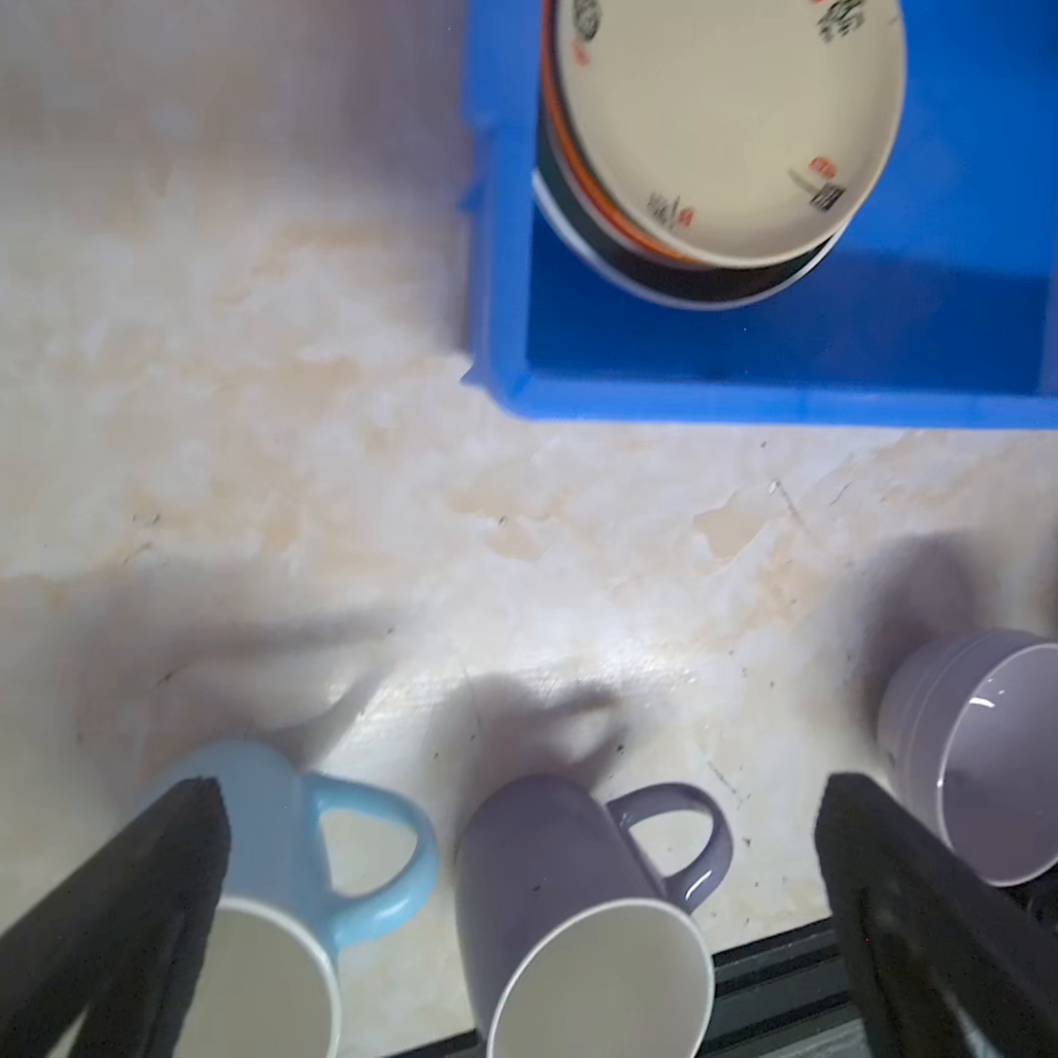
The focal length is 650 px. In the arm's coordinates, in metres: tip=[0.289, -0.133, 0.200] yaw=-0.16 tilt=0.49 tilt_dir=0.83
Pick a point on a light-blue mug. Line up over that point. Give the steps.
Light-blue mug: at (269, 1006)
Going straight down, the gripper lands at: (380, 552)
Error right in the image ≈ -0.041 m
Error up in the image ≈ -0.099 m
Image right, in the arm's axes = (cos(yaw), sin(yaw)) = (cos(-0.16), sin(-0.16)) = (0.987, -0.159)
Image up, in the arm's axes = (-sin(yaw), cos(yaw)) = (0.159, 0.987)
Move = error right × image right + error up × image up = -0.041 × (0.987, -0.159) + (-0.099) × (0.159, 0.987) = (-0.056, -0.091) m
Goal = tip + move = (0.289, -0.133) + (-0.056, -0.091) = (0.233, -0.224) m
Distance to move = √((-0.056)² + (-0.091)²) = 0.107 m
Lined up already (within 0.02 m)? 0.107 ≥ 0.02, so no
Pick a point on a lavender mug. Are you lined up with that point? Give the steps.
Lavender mug: at (587, 963)
Going straight down, the gripper lands at: (380, 552)
Error right in the image ≈ 0.074 m
Error up in the image ≈ -0.148 m
Image right, in the arm's axes = (cos(yaw), sin(yaw)) = (cos(-0.16), sin(-0.16)) = (0.987, -0.159)
Image up, in the arm's axes = (-sin(yaw), cos(yaw)) = (0.159, 0.987)
Move = error right × image right + error up × image up = 0.074 × (0.987, -0.159) + (-0.148) × (0.159, 0.987) = (0.050, -0.158) m
Goal = tip + move = (0.289, -0.133) + (0.050, -0.158) = (0.339, -0.291) m
Distance to move = √(0.050² + (-0.158)²) = 0.166 m
Lined up (within 0.02 m)? 0.166 ≥ 0.02, so no
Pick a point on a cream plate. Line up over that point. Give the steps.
Cream plate: at (730, 40)
Going straight down, the gripper lands at: (380, 552)
Error right in the image ≈ 0.144 m
Error up in the image ≈ 0.200 m
Image right, in the arm's axes = (cos(yaw), sin(yaw)) = (cos(-0.16), sin(-0.16)) = (0.987, -0.159)
Image up, in the arm's axes = (-sin(yaw), cos(yaw)) = (0.159, 0.987)
Move = error right × image right + error up × image up = 0.144 × (0.987, -0.159) + 0.200 × (0.159, 0.987) = (0.174, 0.175) m
Goal = tip + move = (0.289, -0.133) + (0.174, 0.175) = (0.463, 0.042) m
Distance to move = √(0.174² + 0.175²) = 0.247 m
Lined up already (within 0.02 m)? 0.247 ≥ 0.02, so no
